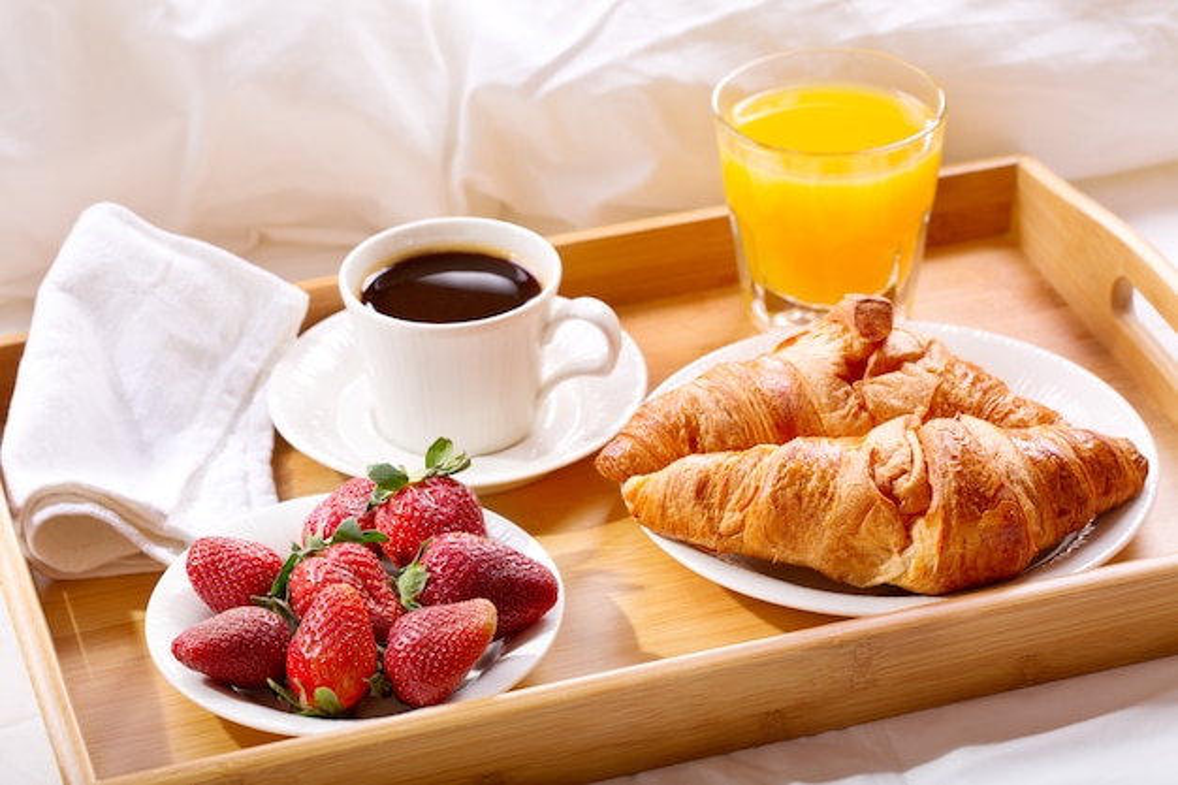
Out of the white saucer and the baked croissant at (894, 499), the one that is bigger in person is the baked croissant.
A gripper closing on the glass of orange juice needs an opening of about 3.5 inches.
Looking through the camera, the white coffee cup is about 34.9 inches away.
